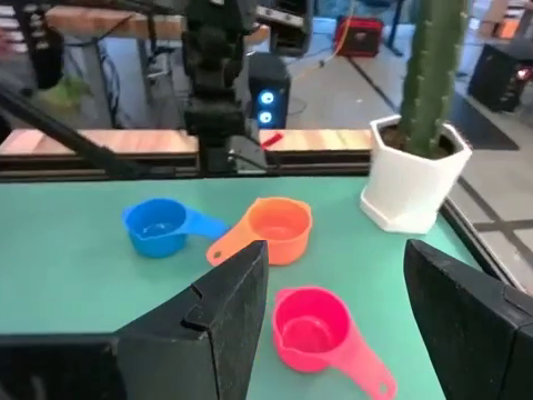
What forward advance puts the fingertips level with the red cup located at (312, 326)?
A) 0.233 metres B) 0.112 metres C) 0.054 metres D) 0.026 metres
A

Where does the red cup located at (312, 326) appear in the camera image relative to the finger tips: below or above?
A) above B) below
B

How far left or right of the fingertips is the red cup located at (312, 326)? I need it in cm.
1.0 centimetres to the left

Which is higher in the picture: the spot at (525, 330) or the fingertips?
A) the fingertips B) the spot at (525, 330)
A

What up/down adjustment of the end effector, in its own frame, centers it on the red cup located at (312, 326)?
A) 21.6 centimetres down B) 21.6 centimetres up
A

